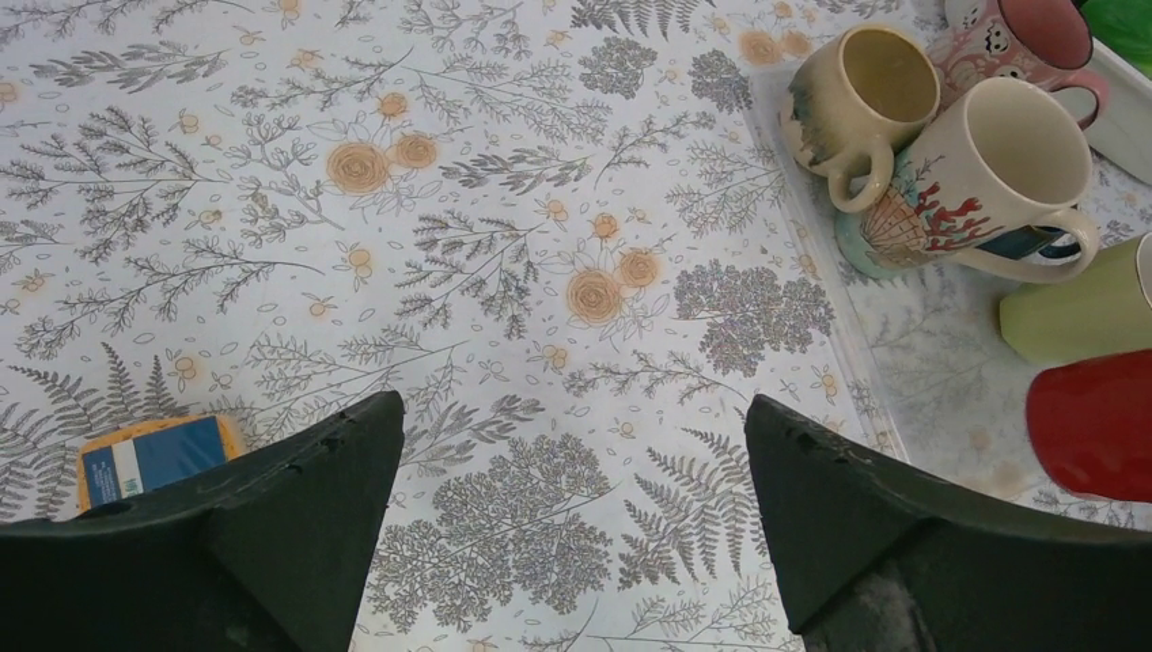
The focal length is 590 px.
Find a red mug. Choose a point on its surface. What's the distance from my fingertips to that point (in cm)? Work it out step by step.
Where the fingertips would meet: pixel (570, 406), depth ≈ 14.9 cm
Red mug: pixel (1090, 397), depth ≈ 32.8 cm
Ahead = object depth - fingertip depth = 32.8 - 14.9 = 17.9 cm
Right of the fingertips ≈ 29.3 cm
Down from the fingertips ≈ 1.8 cm
Distance = sqrt(ahead^2 + right^2 + down^2) = sqrt(17.9^2 + 29.3^2 + 1.8^2) = 34.4 cm
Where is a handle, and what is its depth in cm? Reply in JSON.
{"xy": [1069, 220], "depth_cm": 35.9}
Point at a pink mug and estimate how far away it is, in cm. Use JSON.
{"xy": [1022, 40], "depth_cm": 43.7}
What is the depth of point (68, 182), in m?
0.35
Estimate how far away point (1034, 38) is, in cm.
43.3
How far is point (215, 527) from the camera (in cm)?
7.3
